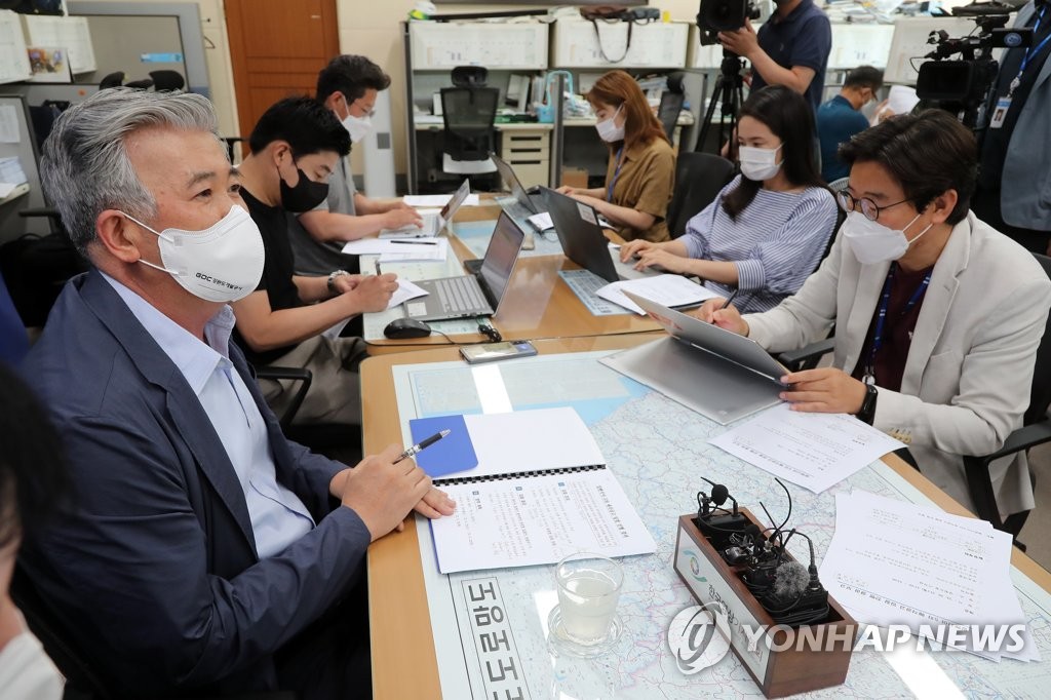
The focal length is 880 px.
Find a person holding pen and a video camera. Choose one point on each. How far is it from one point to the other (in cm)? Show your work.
Person holding pen: pixel (756, 211), depth ≈ 215.5 cm
Video camera: pixel (970, 66), depth ≈ 237.2 cm
Offset across the image ≈ 76.3 cm
Depth offset = 237.2 - 215.5 = 21.7 cm
Distance = √(offset across the image² + depth offset²) = √(76.3² + 21.7²) = 79.3 cm
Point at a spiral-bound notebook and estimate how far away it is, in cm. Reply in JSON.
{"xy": [534, 500], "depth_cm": 123.5}
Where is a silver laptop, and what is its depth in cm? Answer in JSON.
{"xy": [703, 365], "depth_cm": 159.6}
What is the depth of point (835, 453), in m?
1.340
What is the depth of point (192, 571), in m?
1.045
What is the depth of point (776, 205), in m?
2.106
